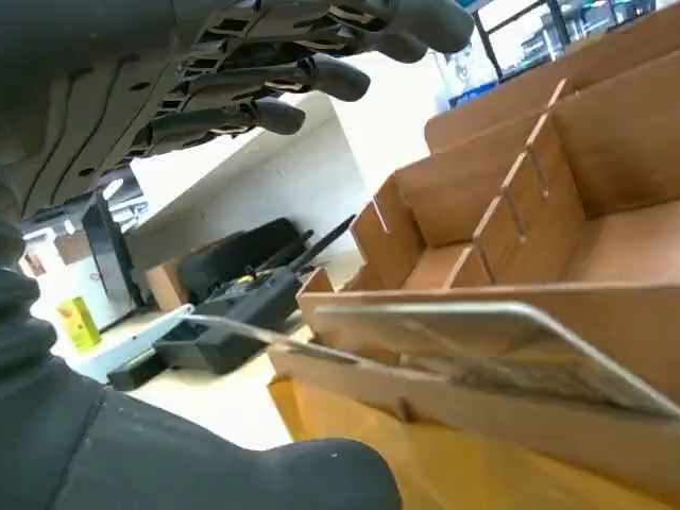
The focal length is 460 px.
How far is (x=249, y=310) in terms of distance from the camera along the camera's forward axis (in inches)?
16.90

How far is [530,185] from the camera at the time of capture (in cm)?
15.6

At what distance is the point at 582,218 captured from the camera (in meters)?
0.176

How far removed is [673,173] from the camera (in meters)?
0.150

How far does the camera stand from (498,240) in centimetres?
14.5

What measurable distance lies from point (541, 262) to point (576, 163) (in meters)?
0.045

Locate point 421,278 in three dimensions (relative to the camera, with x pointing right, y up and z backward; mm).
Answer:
(41, -12, -227)

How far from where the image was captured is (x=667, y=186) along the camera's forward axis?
153mm

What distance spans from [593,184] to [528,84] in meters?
0.052

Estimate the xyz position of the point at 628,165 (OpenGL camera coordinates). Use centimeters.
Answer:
(10.4, 3.2, -15.9)

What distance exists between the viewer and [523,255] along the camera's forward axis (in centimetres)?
15.0

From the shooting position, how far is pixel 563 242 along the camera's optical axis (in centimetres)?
16.5

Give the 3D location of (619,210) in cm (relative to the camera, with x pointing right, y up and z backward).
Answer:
(10.7, 1.7, -16.9)

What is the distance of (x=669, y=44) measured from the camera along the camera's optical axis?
148 mm
